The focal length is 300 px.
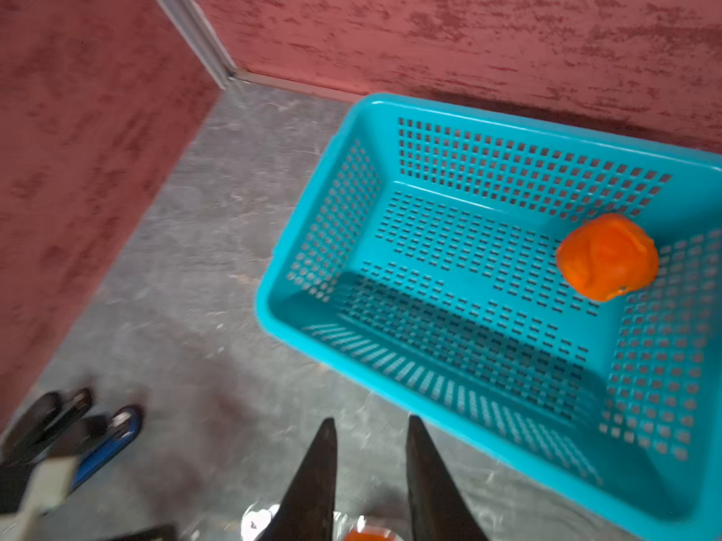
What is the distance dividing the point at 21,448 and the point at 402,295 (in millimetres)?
489

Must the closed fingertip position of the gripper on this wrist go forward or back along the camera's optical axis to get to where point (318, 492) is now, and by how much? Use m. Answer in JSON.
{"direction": "back", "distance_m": 0.028}

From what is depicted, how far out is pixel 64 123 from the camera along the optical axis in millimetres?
430

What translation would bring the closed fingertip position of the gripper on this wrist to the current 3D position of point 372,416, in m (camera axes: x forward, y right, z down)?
(0.237, 0.010, 0.099)

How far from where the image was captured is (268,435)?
0.353 m

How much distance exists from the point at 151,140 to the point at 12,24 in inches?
7.60

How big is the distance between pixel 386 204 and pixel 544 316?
0.222 meters

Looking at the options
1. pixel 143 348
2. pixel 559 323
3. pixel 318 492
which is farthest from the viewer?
pixel 143 348

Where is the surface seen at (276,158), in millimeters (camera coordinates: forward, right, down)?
(484, -133, -168)

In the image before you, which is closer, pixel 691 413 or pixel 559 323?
pixel 691 413

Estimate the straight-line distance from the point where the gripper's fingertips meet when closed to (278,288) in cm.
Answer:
21.9

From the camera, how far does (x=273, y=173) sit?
475 mm

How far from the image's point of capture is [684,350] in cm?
22.3

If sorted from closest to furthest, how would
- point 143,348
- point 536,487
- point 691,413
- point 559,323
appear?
point 691,413
point 536,487
point 559,323
point 143,348

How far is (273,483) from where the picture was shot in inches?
13.22

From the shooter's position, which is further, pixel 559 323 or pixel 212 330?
pixel 212 330

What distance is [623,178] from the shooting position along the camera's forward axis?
263mm

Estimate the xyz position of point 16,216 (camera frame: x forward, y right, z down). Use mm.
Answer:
(414, -462, -68)

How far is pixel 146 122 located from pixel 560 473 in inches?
27.42

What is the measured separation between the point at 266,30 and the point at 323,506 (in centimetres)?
59.0

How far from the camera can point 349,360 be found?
252 millimetres

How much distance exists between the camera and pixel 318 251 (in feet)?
1.092

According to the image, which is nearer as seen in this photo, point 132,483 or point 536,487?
point 536,487

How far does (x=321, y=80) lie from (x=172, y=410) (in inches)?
20.27

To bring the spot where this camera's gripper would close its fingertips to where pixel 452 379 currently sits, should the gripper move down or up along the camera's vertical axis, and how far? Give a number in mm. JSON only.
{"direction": "down", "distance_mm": 52}

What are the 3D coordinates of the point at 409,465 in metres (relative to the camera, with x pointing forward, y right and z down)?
(0.088, 0.014, 0.052)

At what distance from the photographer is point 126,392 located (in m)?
0.414
